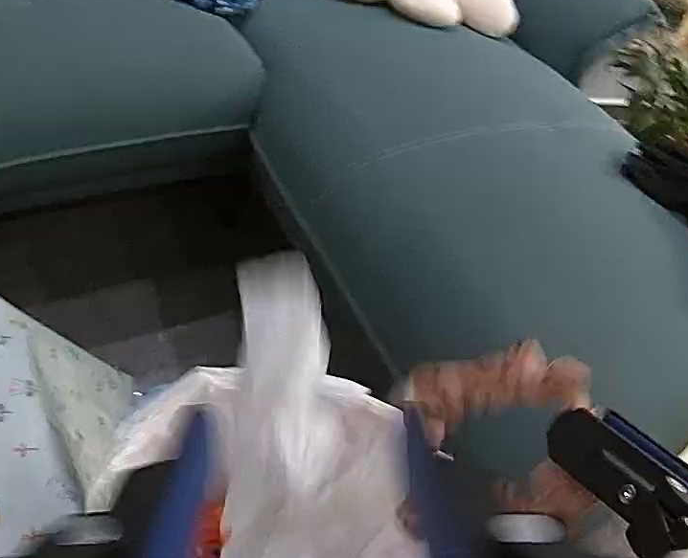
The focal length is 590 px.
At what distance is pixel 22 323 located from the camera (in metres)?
0.421

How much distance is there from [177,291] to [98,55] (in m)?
0.444

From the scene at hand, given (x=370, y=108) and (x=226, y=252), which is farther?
(x=226, y=252)

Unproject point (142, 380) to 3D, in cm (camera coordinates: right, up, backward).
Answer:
(-31.8, -16.3, -89.1)

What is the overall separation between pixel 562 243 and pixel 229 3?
694mm

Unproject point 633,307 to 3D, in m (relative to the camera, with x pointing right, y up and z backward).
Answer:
(0.360, -0.037, -0.671)

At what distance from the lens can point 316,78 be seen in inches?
33.79

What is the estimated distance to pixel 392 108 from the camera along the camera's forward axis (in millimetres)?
829

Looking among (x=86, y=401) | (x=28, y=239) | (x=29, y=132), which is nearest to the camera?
(x=86, y=401)

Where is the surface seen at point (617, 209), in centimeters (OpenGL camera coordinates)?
(39.9, 9.9, -79.1)

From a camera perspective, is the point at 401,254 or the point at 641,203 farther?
the point at 641,203

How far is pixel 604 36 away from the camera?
3.935 feet

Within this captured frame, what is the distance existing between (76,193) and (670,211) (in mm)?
934

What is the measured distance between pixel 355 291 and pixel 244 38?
51.4 cm

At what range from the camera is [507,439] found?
0.563 meters

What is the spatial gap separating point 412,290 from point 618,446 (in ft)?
1.670

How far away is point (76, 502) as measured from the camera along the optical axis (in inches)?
13.22

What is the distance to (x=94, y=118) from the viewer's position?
745 millimetres

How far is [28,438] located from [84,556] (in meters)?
0.329

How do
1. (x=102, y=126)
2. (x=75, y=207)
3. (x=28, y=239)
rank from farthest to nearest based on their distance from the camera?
1. (x=75, y=207)
2. (x=28, y=239)
3. (x=102, y=126)

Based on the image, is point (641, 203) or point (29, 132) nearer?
point (29, 132)

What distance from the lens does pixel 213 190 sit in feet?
3.997

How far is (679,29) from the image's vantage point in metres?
1.906
